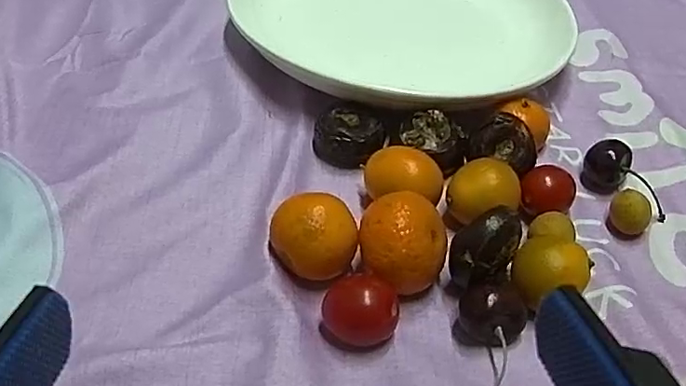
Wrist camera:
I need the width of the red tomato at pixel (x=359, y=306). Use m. 0.032 meters
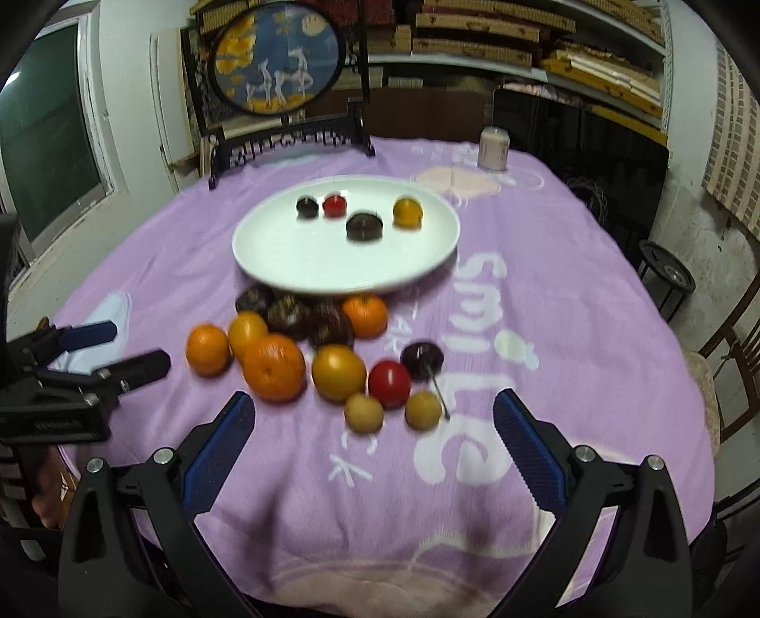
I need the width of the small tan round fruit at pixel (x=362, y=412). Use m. 0.024 meters
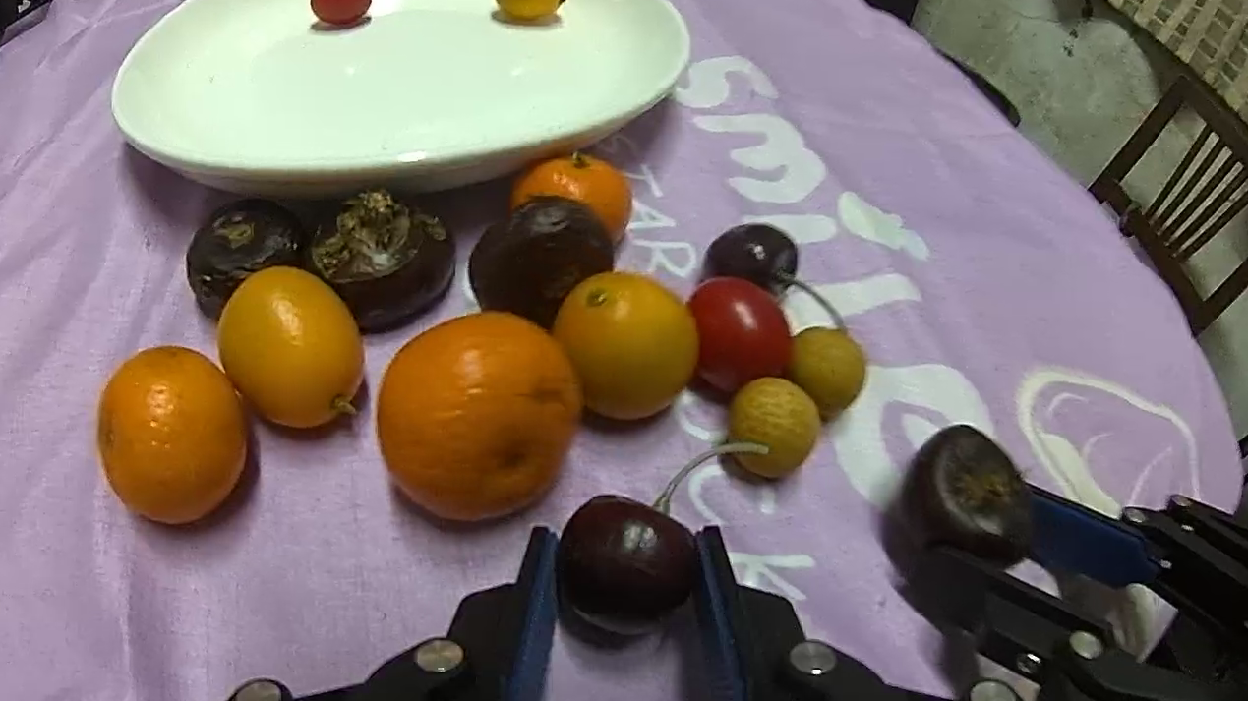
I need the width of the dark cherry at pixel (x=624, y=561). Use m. 0.026 meters
